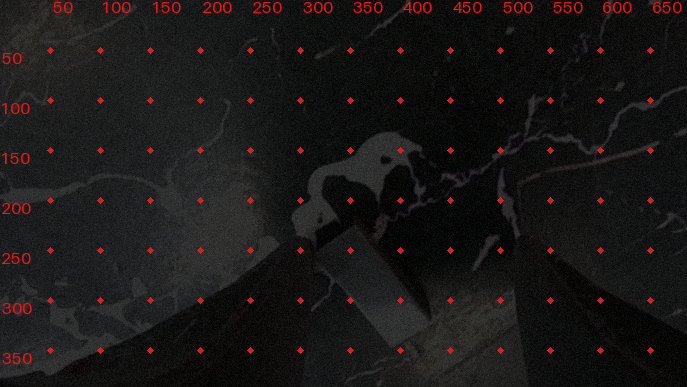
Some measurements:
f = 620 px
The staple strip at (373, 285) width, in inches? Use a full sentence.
From the image, the width of the staple strip at (373, 285) is estimated at 0.5 inches.
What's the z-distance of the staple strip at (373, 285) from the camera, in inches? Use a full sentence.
The distance from the camera to the staple strip at (373, 285) comes out to 5.9 inches.
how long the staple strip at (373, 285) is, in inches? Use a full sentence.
The estimated length of the staple strip at (373, 285) is 1.2 inches.
